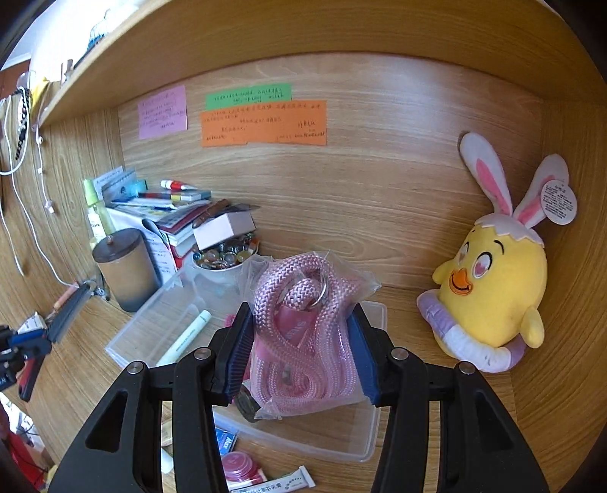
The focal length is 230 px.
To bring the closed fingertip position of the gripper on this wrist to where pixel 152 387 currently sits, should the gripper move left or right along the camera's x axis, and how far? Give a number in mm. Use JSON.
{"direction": "left", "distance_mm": 52}

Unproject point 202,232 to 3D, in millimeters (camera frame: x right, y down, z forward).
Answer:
(-146, -29, 333)

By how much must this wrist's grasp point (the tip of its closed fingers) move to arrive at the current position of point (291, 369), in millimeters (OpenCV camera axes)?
(-5, 25, -19)

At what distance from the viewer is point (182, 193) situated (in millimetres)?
357

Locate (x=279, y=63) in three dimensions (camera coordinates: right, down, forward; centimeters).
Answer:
(-2.7, -25.3, 23.9)

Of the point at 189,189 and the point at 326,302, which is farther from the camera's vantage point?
the point at 189,189

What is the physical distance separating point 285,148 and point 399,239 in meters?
0.212

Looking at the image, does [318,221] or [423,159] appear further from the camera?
[318,221]

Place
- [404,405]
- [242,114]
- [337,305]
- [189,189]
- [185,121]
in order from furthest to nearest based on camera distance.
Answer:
[189,189]
[185,121]
[242,114]
[337,305]
[404,405]

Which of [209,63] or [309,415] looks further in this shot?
[209,63]

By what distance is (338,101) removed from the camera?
0.252 metres

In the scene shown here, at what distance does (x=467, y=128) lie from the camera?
21.0cm

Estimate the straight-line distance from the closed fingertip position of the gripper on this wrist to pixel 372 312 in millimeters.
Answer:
134

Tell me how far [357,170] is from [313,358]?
0.258 metres

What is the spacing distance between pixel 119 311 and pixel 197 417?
38.6cm

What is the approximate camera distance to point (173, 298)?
27.2 cm

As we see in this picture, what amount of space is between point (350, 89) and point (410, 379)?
0.996 feet

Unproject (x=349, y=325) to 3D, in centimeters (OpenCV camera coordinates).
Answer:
(2.3, 3.4, 10.3)

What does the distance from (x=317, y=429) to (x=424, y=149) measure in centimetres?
34.5

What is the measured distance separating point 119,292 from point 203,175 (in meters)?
0.244

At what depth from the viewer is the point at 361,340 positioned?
0.282 ft

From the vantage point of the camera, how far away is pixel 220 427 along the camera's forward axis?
0.573ft

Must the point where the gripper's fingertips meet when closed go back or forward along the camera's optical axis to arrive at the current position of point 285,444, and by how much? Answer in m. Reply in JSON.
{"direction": "forward", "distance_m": 0.039}

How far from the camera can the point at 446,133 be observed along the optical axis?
0.741 feet

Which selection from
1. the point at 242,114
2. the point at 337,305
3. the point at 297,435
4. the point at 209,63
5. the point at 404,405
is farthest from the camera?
the point at 242,114

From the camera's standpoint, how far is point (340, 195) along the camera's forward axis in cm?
32.1

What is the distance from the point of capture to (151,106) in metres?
0.321
